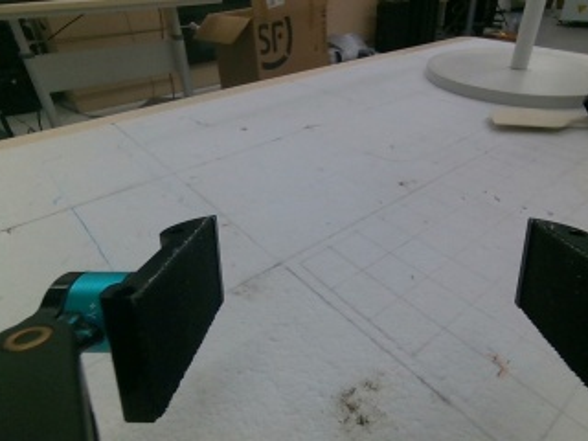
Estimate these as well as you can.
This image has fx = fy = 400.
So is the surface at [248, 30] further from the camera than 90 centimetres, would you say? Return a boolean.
true
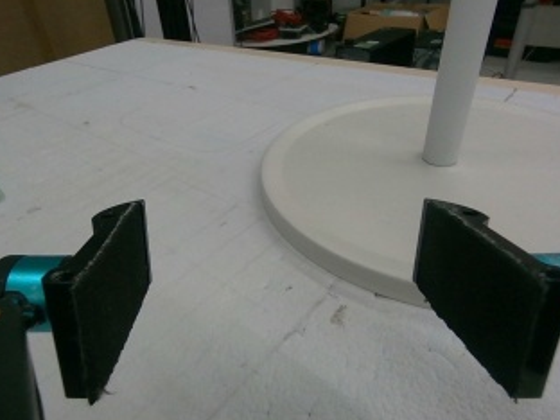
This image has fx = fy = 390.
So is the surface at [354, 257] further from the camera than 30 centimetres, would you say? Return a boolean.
false
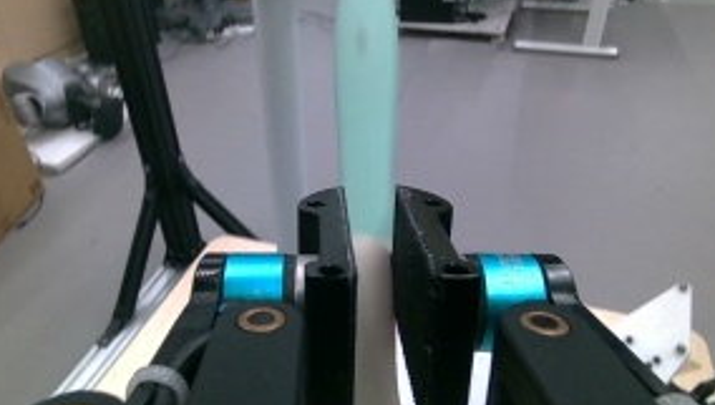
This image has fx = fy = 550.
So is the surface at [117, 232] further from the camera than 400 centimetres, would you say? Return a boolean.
false
